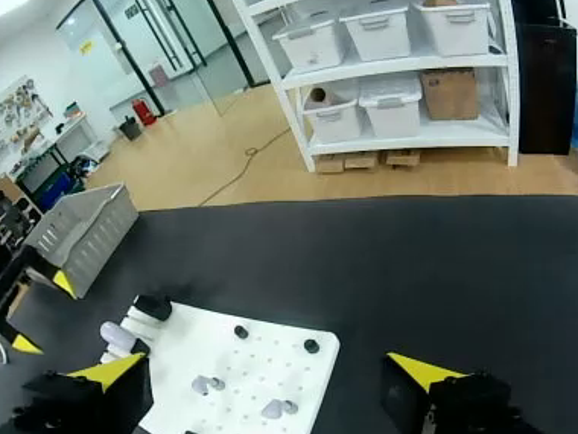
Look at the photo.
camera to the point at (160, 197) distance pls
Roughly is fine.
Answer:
Around 241 centimeters.
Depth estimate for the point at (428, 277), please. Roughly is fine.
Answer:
Around 29 centimeters.
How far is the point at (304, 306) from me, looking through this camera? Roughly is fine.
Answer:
Around 32 centimeters.
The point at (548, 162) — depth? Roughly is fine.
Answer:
Around 126 centimeters.
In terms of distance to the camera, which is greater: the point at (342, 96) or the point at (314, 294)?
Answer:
The point at (342, 96).
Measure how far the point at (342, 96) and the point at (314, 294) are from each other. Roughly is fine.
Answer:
Around 143 centimeters.
